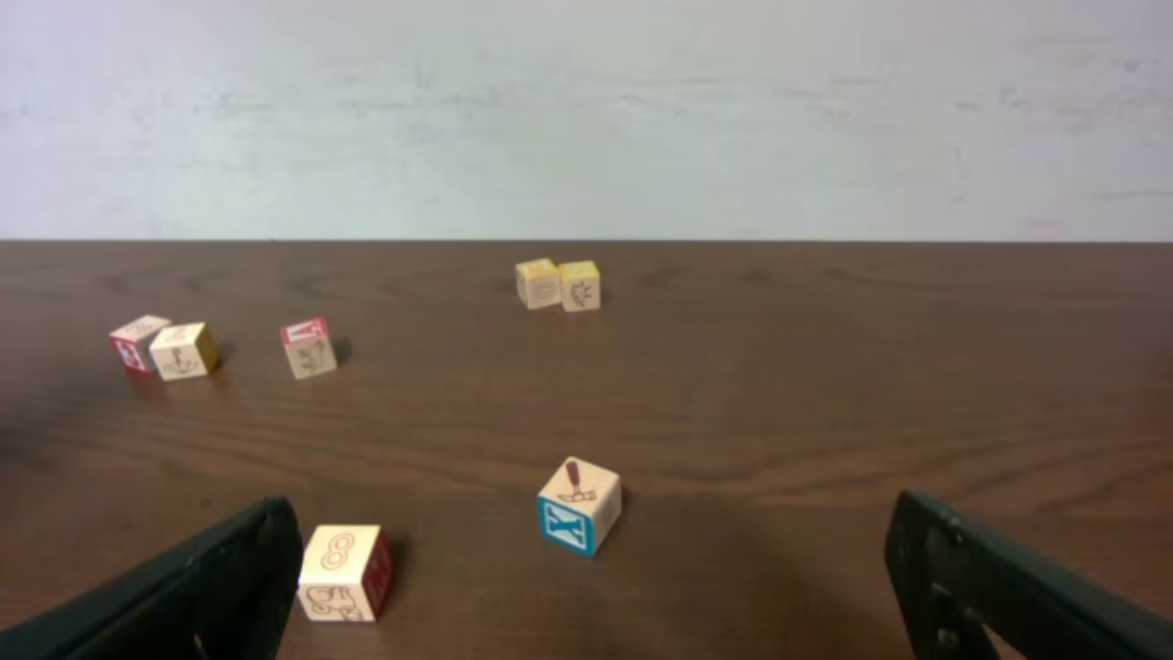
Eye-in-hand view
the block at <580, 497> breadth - 3.8 cm.
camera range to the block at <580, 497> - 28.1 cm.
